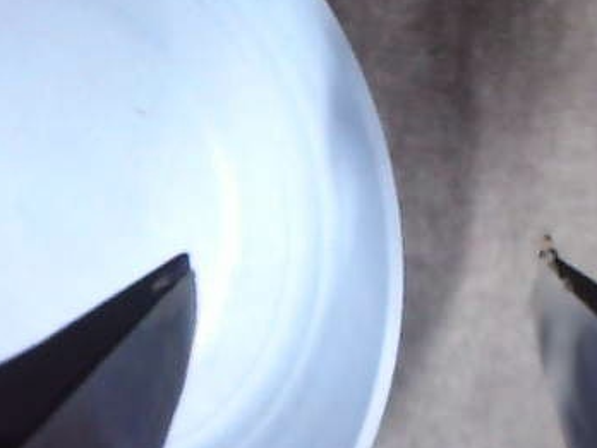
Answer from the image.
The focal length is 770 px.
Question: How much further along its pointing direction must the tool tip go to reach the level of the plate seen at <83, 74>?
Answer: 5.9 centimetres

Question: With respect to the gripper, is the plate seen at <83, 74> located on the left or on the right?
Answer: left

